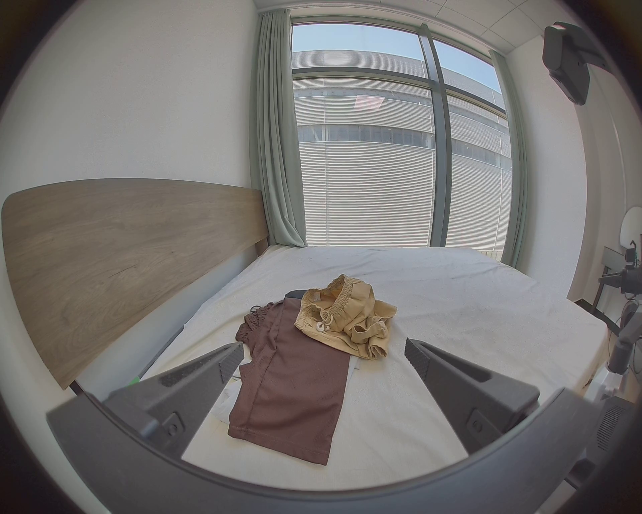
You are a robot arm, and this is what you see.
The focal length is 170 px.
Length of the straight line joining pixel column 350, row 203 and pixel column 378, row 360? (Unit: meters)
About 1.306 meters.
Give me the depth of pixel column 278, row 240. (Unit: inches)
About 55.2 inches.
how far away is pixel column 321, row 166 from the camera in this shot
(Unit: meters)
About 1.377 meters.
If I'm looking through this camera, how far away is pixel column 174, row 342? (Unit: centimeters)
About 38.6 centimeters.
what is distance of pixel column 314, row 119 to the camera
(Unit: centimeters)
About 126.2 centimeters.
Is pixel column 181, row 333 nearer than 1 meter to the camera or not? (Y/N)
Y.
